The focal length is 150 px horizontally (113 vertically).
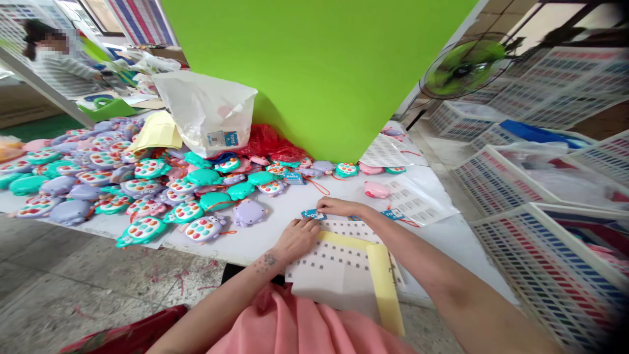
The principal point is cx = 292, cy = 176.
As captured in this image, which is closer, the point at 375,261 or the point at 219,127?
the point at 375,261

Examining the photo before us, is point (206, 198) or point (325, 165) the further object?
point (325, 165)

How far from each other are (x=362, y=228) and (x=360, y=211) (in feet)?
0.392

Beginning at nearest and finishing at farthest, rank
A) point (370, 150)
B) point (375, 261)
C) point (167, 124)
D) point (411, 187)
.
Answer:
point (375, 261), point (167, 124), point (411, 187), point (370, 150)

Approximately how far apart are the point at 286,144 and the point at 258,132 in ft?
0.374

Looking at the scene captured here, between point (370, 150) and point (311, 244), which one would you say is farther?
point (370, 150)

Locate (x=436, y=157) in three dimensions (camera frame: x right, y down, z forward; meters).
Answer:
(1.814, -0.310, 1.925)

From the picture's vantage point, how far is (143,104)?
1039 mm

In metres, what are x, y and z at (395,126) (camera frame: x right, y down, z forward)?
(0.640, -0.410, 0.946)

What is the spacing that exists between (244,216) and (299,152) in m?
0.345

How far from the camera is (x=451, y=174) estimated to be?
172.9 cm

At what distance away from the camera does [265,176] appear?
0.488m

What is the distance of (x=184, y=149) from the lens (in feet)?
1.632

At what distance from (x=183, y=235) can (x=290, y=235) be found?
0.281m

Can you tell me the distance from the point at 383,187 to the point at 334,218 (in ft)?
0.756

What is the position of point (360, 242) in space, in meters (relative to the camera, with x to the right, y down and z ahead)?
(0.177, 0.230, 0.395)

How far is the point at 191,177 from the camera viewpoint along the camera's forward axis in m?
0.441

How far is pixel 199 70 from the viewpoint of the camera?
104.9 centimetres

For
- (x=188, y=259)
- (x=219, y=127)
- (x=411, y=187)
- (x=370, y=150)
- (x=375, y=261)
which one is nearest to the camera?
(x=375, y=261)

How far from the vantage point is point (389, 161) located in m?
0.606

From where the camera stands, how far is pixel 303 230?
36.5 cm

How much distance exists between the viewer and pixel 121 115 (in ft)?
2.862

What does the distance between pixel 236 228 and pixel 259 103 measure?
48.5 centimetres
